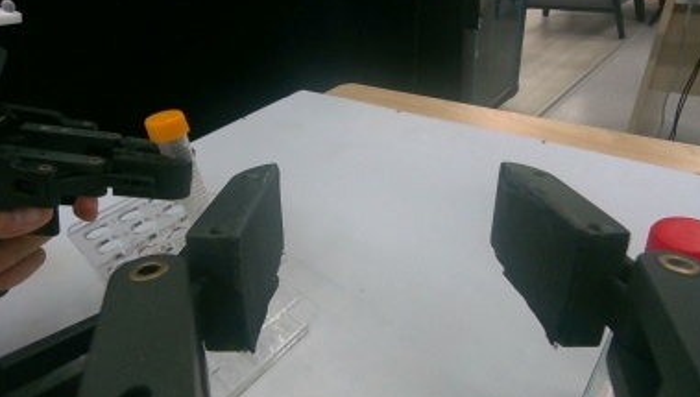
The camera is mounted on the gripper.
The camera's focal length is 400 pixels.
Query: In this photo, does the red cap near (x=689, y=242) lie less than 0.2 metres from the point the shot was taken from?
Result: Yes.
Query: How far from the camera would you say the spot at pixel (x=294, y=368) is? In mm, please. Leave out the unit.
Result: 257
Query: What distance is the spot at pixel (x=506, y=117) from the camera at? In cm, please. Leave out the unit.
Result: 54.7
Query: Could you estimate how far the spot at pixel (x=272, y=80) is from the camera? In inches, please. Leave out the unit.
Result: 51.4
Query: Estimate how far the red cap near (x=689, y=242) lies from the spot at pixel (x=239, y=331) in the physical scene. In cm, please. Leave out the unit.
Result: 14.0
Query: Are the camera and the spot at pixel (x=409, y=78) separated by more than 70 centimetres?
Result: Yes.
